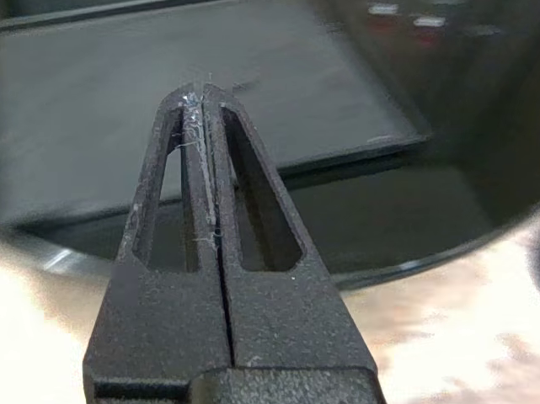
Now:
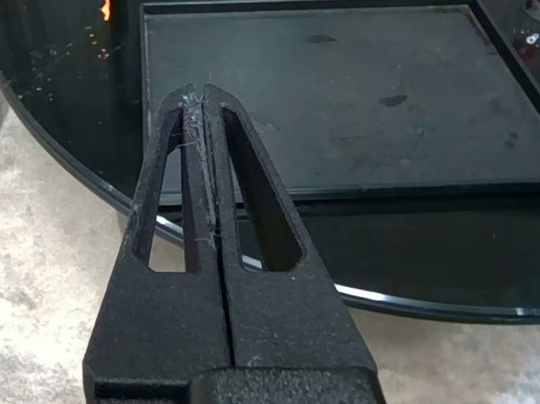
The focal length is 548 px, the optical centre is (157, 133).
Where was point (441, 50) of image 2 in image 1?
[288, 33]
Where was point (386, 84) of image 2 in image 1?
[239, 72]
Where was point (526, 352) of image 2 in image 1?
[421, 302]
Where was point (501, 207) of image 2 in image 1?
[351, 175]
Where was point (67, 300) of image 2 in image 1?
out of view
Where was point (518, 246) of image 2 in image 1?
[368, 209]
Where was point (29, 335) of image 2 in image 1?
out of view
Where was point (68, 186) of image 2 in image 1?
out of view
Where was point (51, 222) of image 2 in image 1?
out of view
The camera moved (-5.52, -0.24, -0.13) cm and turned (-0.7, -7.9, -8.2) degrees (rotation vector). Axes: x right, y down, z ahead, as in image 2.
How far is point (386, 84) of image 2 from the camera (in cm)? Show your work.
Same point in image 1: (239, 72)
Lens distortion: small
Corrected for the turn = (239, 72) rotated by (0.7, 7.9, 8.2) degrees = (327, 81)
Parallax in x = 327 − 386 = -59 px
Pixels from centre = 327 − 157 = 170 px
Depth = (focal length × move right − pixels from centre × move ahead) ÷ parallax = (548 × (-5.52) − 170 × (-0.13)) ÷ (-59) = (-3024.96 − (-22.1)) ÷ (-59) = -3002.86 ÷ (-59) = 50.9 cm
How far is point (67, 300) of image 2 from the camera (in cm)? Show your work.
Same point in image 1: out of view, so can't triangulate
Depth by eye ≈ 81.6 cm
